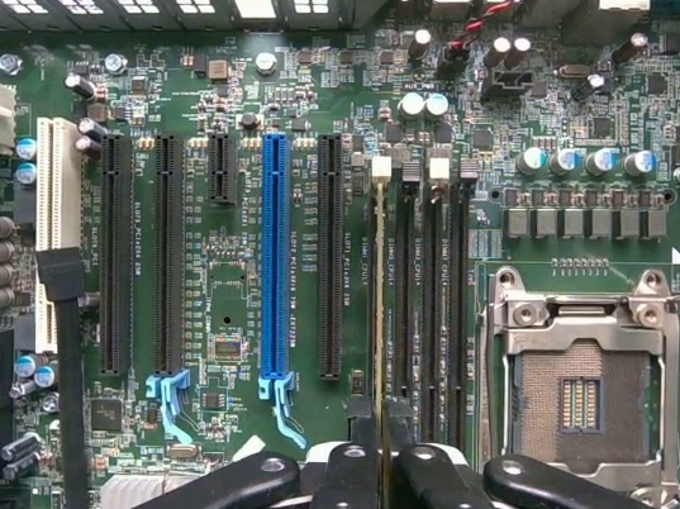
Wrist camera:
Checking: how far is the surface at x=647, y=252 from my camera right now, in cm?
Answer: ~19.0 centimetres
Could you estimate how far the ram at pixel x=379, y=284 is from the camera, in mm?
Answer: ~186 millimetres
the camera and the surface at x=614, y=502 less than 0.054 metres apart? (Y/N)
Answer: N
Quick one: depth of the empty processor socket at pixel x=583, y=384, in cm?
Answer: ~18.9 centimetres
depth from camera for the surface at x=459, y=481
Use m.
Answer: ~0.099 metres
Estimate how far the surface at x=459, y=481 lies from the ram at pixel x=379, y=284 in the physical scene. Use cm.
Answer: ~9.4 centimetres
